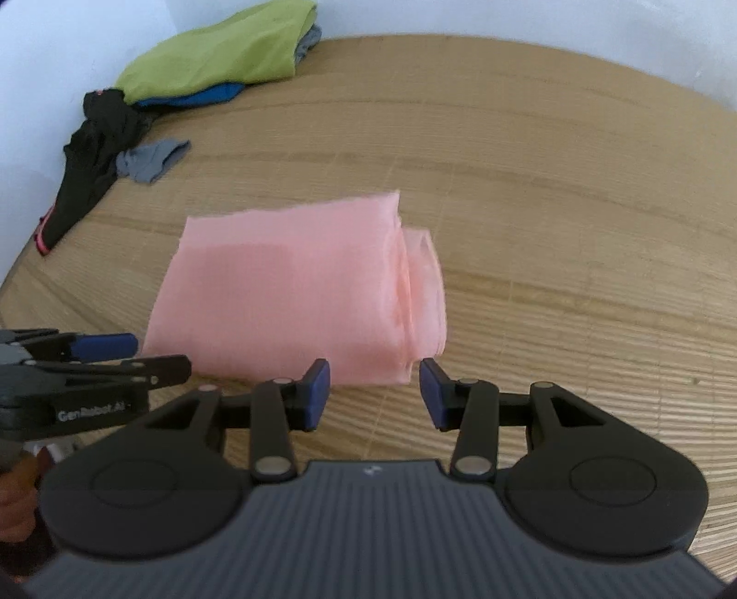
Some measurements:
Is point column 179, row 66 or point column 602, row 463 the nearer one? Closer: point column 602, row 463
distance from camera to point column 255, row 457? (Unit: centimeters) I'd say 6.2 centimetres.
Which one's further back, point column 533, row 403 or point column 169, row 63? The farther one is point column 169, row 63.
